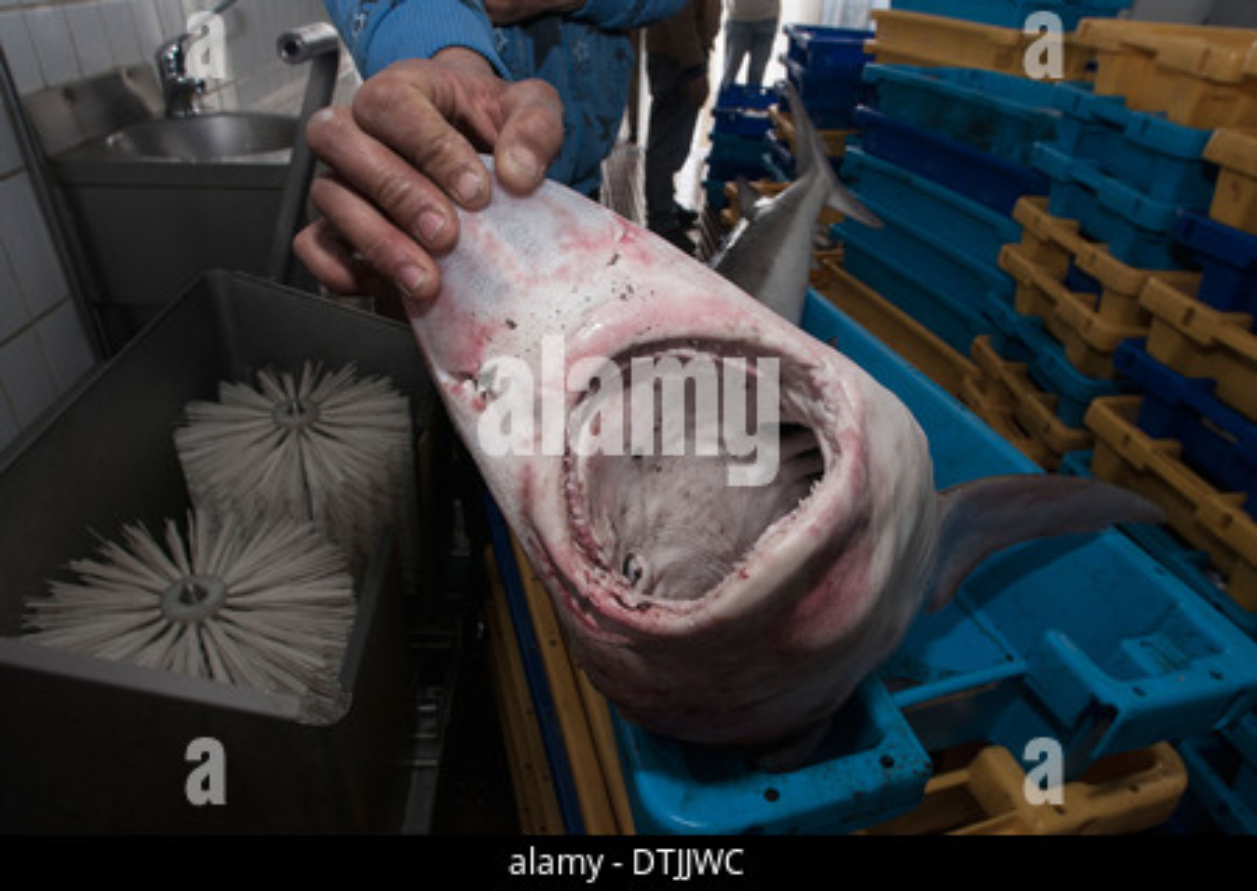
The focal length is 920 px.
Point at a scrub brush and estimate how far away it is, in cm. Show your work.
Location: (213, 607)
Opposite edges: (29, 601), (353, 621)
Size in pixels = √((353 - 29)² + (621 - 601)²) = 325 px
Physical size ≈ 24.6 cm
Distance = focal length · physical size / size in pixels = 920 · 24.6 / 325 = 69.6 cm
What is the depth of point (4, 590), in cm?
65.8
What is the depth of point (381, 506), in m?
0.873
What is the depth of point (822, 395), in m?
0.463
